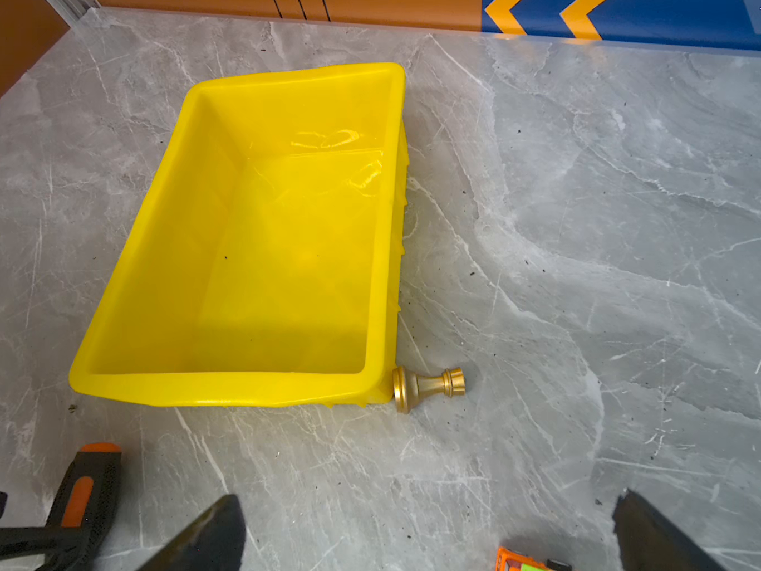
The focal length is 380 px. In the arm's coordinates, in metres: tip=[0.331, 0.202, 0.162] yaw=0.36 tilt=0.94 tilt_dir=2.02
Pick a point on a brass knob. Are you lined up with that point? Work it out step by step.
Brass knob: pixel (413, 386)
Where the gripper would land if it went straight down: (458, 505)
Gap right in the picture ~ -0.024 m
Gap up in the picture ~ 0.064 m
Picture right, in the arm's axes = (cos(yaw), sin(yaw)) = (cos(0.36), sin(0.36)) = (0.936, 0.352)
Picture up, in the arm's axes = (-sin(yaw), cos(yaw)) = (-0.352, 0.936)
Move = gap right * picture right + gap up * picture up = -0.024 * (0.936, 0.352) + 0.064 * (-0.352, 0.936) = (-0.045, 0.051) m
Goal = tip + move = (0.331, 0.202) + (-0.045, 0.051) = (0.286, 0.253) m
Length of the move = sqrt((-0.045)**2 + 0.051**2) = 0.068 m
Lined up (within 0.02 m)? 0.068 >= 0.02, so no
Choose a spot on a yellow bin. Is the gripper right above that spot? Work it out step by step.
Yellow bin: pixel (246, 312)
Where the gripper would land if it went straight down: (458, 505)
Gap right in the picture ~ -0.162 m
Gap up in the picture ~ 0.129 m
Picture right, in the arm's axes = (cos(yaw), sin(yaw)) = (cos(0.36), sin(0.36)) = (0.936, 0.352)
Picture up, in the arm's axes = (-sin(yaw), cos(yaw)) = (-0.352, 0.936)
Move = gap right * picture right + gap up * picture up = -0.162 * (0.936, 0.352) + 0.129 * (-0.352, 0.936) = (-0.197, 0.064) m
Goal = tip + move = (0.331, 0.202) + (-0.197, 0.064) = (0.134, 0.266) m
Length of the move = sqrt((-0.197)**2 + 0.064**2) = 0.207 m
Lined up (within 0.02 m)? 0.207 >= 0.02, so no
